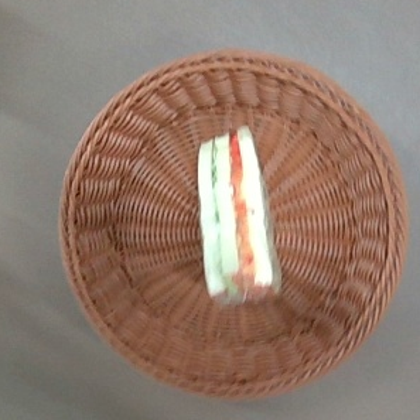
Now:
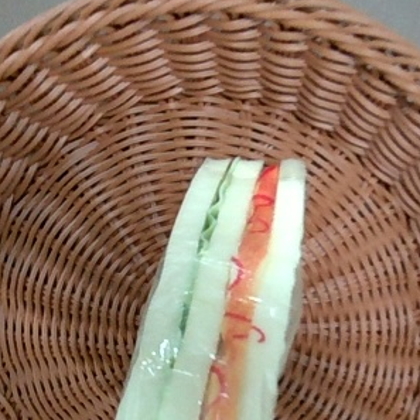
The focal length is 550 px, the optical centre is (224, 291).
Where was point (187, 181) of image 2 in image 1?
[196, 158]
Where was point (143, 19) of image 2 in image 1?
[148, 92]
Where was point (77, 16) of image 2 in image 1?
[119, 103]
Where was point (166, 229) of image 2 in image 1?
[195, 187]
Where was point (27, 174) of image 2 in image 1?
[116, 186]
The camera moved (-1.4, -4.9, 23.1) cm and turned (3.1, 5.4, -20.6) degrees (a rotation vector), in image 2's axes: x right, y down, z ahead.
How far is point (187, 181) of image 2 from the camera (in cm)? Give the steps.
Match in image 1: (196, 158)
Lens distortion: small
Without the rotation = (196, 158) rotated by (-3.1, -5.4, 20.6) degrees = (189, 177)
Shift in y = 177 − 181 = -4 px, too small to triangulate
Depth by eye ≈ 25.9 cm
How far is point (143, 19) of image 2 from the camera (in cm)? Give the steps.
Match in image 1: (148, 92)
Lens distortion: small
Without the rotation = (148, 92) rotated by (-3.1, -5.4, 20.6) degrees = (167, 99)
Shift in y = 99 − 19 = 80 px
Pixels from centre = 99 − 291 = -192 px
Depth = (focal length × move down − pixels from centre × move ahead) / shift = (550 × (-4.9) − (-192) × 23.1) / 80 = (-2695 − (-4435.2)) / 80 = 1740.2 / 80 = 21.8 cm
